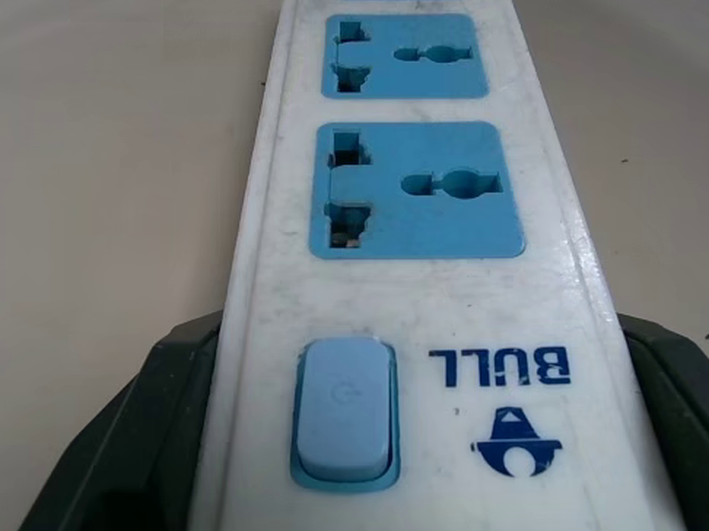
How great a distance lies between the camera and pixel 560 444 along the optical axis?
6.7cm

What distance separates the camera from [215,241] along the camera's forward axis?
12.3cm

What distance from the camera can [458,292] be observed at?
8.1cm

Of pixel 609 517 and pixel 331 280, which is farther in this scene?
pixel 331 280

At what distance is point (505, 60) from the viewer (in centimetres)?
11.8

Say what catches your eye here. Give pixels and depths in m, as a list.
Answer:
- power strip (422, 295): 0.081 m

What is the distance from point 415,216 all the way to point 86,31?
0.456 feet

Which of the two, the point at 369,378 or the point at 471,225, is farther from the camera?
the point at 471,225

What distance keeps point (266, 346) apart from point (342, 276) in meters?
0.015

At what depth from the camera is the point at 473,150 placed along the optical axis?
10.0 cm

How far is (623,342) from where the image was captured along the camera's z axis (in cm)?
7.5

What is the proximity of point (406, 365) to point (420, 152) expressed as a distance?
42 mm

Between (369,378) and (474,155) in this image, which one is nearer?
(369,378)

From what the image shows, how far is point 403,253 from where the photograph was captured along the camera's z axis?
86mm

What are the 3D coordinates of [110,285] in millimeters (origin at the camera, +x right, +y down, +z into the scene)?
(-50, 4, 117)

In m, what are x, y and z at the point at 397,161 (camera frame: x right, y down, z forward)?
(0.007, -0.018, 0.099)

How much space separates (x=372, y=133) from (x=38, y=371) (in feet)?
0.247

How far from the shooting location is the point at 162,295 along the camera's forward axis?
11.5 cm
